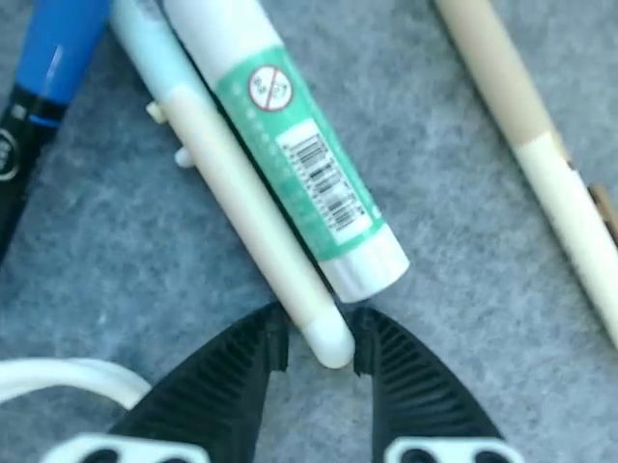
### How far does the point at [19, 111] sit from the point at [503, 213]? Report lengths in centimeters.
11.7 centimeters

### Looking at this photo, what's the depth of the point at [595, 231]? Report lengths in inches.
4.3 inches

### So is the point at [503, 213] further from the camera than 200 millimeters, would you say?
no

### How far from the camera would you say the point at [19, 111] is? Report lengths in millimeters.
93 millimeters

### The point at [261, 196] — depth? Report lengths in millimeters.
105 millimeters

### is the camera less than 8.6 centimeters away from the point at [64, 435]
no

